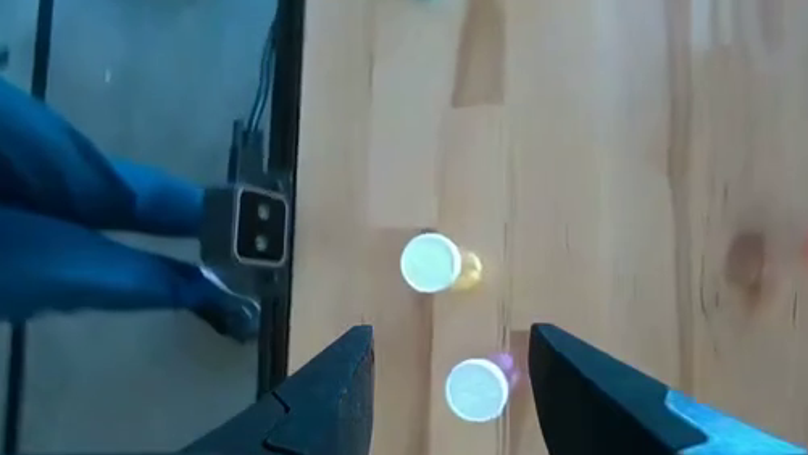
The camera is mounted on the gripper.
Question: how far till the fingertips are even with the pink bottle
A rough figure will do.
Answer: 9 centimetres

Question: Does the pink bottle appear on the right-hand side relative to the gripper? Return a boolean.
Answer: true

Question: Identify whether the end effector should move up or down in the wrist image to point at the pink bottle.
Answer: down

